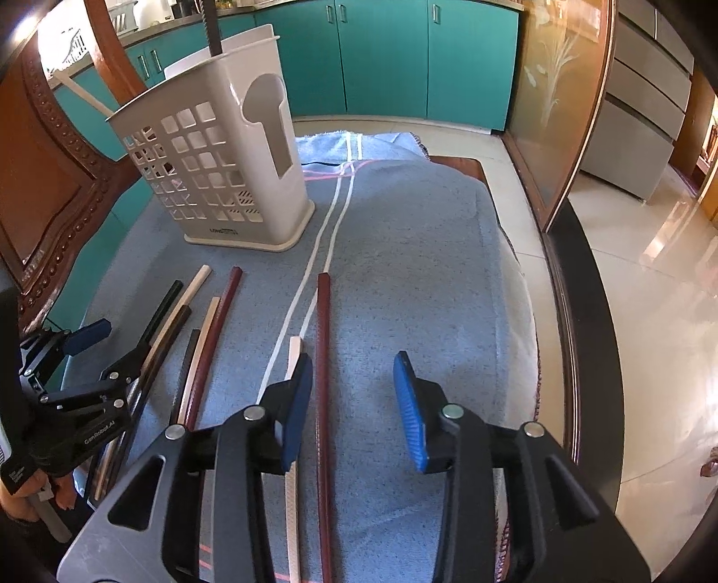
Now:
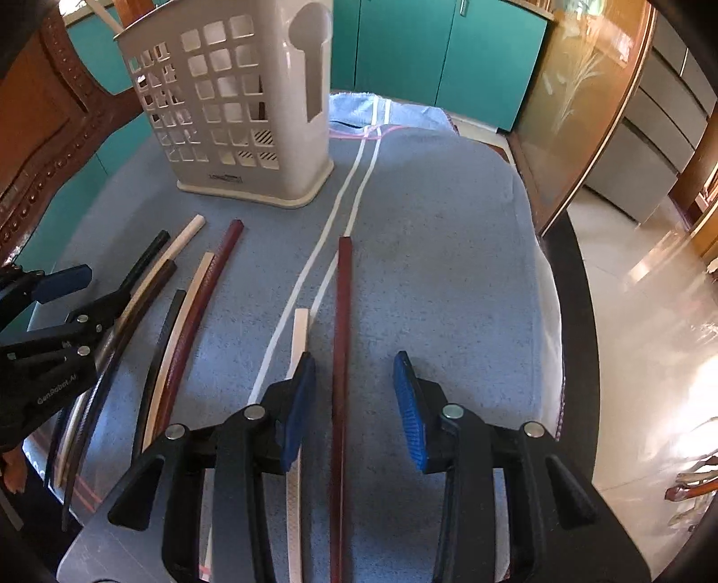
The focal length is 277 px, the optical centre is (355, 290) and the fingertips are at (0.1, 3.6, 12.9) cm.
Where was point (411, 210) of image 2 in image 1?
[379, 240]
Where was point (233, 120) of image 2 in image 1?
[218, 186]
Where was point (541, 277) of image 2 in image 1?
[509, 283]
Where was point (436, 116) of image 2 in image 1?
[406, 142]
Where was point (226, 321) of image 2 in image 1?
[234, 352]
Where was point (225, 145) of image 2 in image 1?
[217, 206]
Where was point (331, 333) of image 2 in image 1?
[314, 355]
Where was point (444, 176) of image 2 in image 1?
[409, 203]
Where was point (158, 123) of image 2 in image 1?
[158, 188]
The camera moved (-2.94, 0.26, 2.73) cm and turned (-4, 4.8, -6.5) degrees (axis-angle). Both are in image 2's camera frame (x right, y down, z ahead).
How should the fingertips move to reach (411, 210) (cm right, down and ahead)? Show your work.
Same point in image 1: (379, 240)
Lens distortion: small
Without the rotation = (379, 240) rotated by (4, -4.8, 6.5) degrees = (363, 222)
Parallax in x = 363 - 411 = -48 px
Pixels from centre = 363 - 355 = 8 px
Depth = (focal length * move right - pixels from centre * move ahead) / parallax = (277 * (-2.94) - 8 * 2.73) / (-48) = (-814.38 - 21.84) / (-48) = -836.22 / (-48) = 17.4 cm
Right of the camera ~ 3.7 cm
Down from the camera ~ -5.3 cm
Offset = (right, down, depth) - fingertips = (3.7, -5.3, 17.4) - (0.1, 3.6, 12.9) = (3.6, -8.9, 4.5) cm
Would closing now pinch that exact spot? no
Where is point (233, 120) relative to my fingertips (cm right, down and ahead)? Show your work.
Same point in image 1: (218, 186)
Lens distortion: too large to triangulate
Depth ~ 12.7 cm
Right of the camera ~ -7.1 cm
Down from the camera ~ -9.9 cm
Offset = (right, down, depth) - fingertips = (-7.1, -9.9, 12.7) - (0.1, 3.6, 12.9) = (-7.2, -13.5, -0.2) cm
Would closing now pinch that exact spot? no
